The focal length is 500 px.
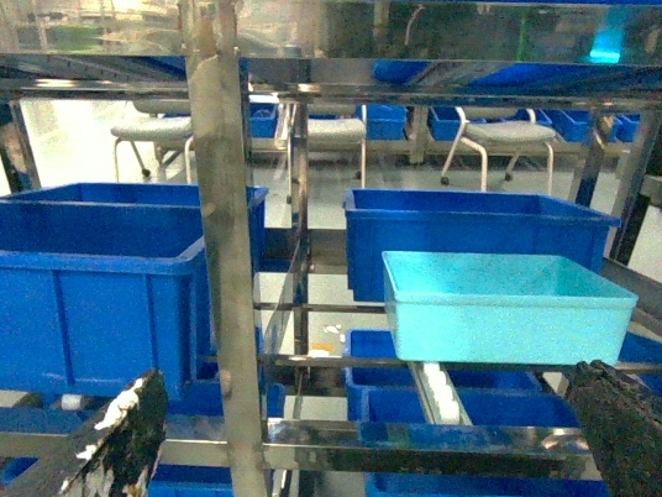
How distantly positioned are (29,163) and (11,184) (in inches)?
2.96

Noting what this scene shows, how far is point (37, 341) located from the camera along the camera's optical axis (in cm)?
54.4

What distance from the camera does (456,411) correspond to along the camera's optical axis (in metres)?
0.579

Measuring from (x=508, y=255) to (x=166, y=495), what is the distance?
69.1cm

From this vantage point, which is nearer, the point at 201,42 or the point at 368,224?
the point at 201,42

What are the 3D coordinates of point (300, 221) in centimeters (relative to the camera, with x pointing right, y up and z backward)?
(-7.2, 6.3, -118.6)

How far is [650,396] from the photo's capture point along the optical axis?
0.268 feet

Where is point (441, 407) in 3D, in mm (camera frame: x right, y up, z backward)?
(132, -190, -586)

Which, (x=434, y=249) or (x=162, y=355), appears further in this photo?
(x=434, y=249)

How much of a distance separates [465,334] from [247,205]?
395 mm

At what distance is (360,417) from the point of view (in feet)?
3.333

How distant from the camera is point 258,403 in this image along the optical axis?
48.9 centimetres

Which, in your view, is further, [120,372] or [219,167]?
[120,372]

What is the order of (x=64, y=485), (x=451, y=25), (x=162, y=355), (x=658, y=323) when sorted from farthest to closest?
(x=658, y=323)
(x=162, y=355)
(x=451, y=25)
(x=64, y=485)

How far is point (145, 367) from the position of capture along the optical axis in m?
0.549

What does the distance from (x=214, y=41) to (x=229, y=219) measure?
0.132m

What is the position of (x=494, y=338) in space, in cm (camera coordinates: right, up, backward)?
(22.2, -12.2, -67.0)

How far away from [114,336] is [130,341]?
0.018m

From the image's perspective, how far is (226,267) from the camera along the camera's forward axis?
1.384 feet

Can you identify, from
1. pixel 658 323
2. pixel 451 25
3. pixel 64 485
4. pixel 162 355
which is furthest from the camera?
pixel 658 323

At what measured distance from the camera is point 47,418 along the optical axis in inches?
21.17

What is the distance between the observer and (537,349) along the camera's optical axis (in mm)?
674
